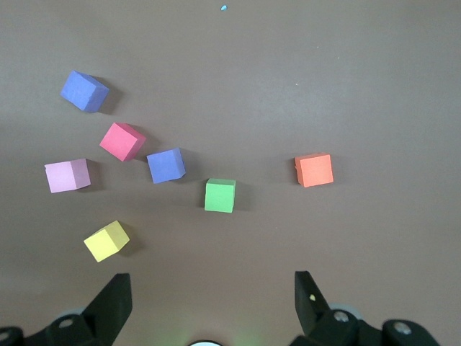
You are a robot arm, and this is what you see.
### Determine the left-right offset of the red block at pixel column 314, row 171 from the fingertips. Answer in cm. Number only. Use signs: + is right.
18.3

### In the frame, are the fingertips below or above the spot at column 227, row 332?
Above

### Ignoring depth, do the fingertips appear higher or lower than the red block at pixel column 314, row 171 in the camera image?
Lower

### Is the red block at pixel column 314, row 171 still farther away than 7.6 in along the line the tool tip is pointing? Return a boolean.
True

